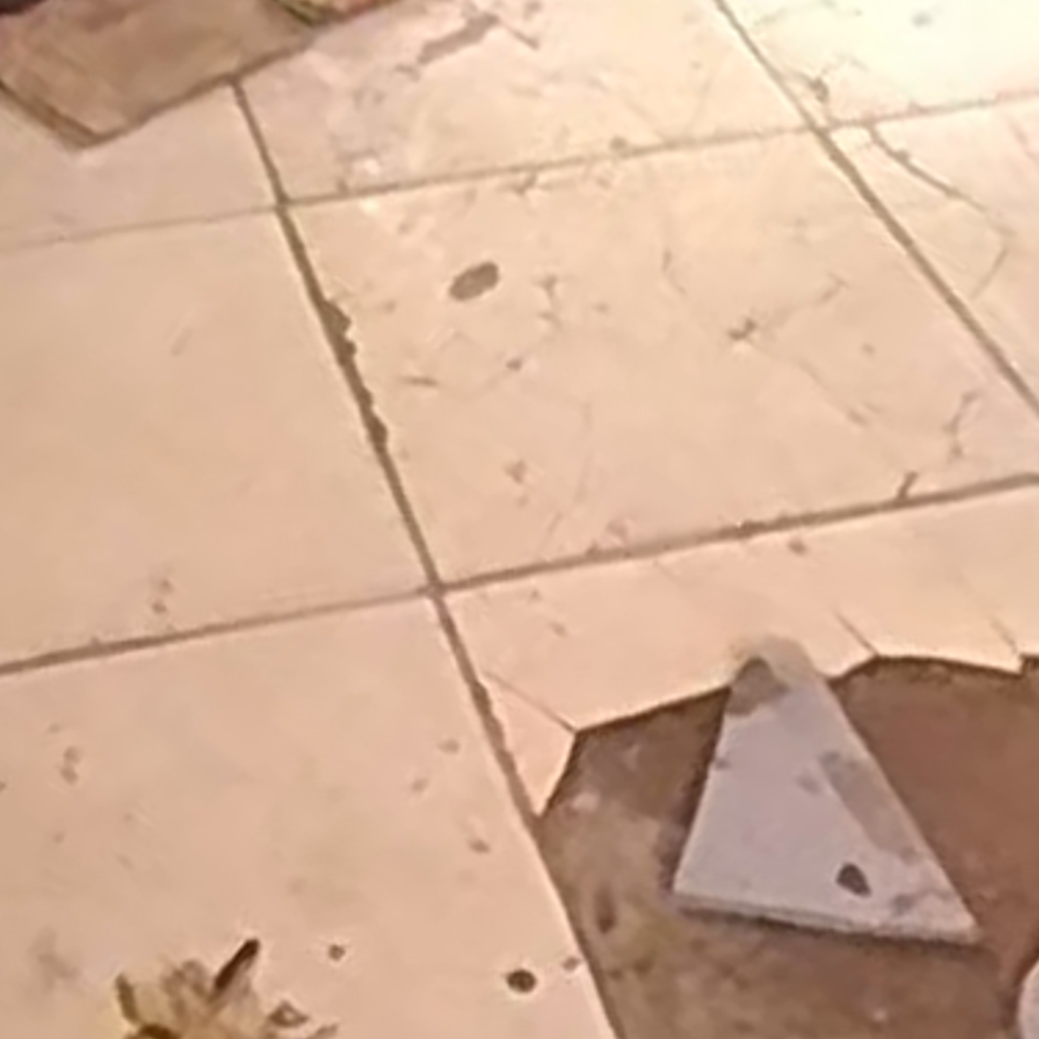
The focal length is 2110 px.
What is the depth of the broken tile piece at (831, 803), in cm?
107.4
